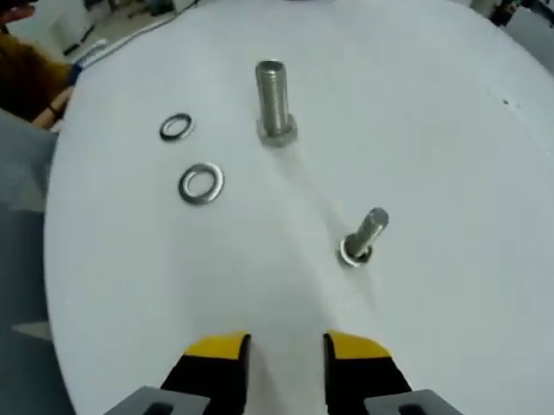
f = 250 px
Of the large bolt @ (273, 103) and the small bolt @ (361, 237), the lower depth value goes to the small bolt.
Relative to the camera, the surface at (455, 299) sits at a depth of 13.1 cm.
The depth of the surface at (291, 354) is 12.8 cm.
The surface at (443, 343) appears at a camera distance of 11.9 cm.
